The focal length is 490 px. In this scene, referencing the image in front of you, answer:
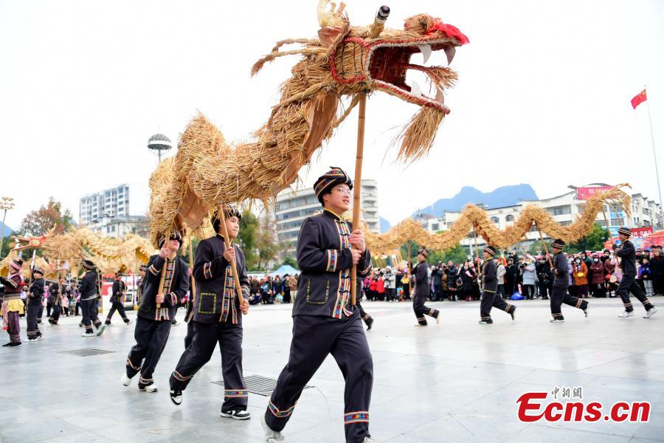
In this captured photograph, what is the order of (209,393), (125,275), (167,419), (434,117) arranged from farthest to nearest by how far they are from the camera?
(125,275) > (209,393) > (167,419) > (434,117)

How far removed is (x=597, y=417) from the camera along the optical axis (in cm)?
375

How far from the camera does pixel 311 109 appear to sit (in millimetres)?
3492

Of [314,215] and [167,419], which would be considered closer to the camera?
[314,215]

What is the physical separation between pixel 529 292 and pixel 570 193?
181 ft

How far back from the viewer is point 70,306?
24.1 meters

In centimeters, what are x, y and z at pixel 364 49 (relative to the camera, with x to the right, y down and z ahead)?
(22, -117, 330)

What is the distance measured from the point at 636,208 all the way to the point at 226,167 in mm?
64301

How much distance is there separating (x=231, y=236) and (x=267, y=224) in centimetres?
3794

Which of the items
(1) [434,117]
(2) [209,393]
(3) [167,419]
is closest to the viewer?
(1) [434,117]

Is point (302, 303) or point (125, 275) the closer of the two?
point (302, 303)

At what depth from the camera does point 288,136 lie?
346 cm

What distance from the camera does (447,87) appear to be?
331cm

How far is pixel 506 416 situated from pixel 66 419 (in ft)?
12.4

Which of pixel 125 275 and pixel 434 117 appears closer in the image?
pixel 434 117

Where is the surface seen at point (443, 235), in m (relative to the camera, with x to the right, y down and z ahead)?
(4.32, 0.56, 18.80)

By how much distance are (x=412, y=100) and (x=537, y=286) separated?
18245 mm

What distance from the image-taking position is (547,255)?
15.0 metres

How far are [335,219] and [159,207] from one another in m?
2.75

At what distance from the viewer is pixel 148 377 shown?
5359mm

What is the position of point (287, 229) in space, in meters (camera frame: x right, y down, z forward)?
(-7.00, 1.33, 76.25)

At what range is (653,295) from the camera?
15992mm

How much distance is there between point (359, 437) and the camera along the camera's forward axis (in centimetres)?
306
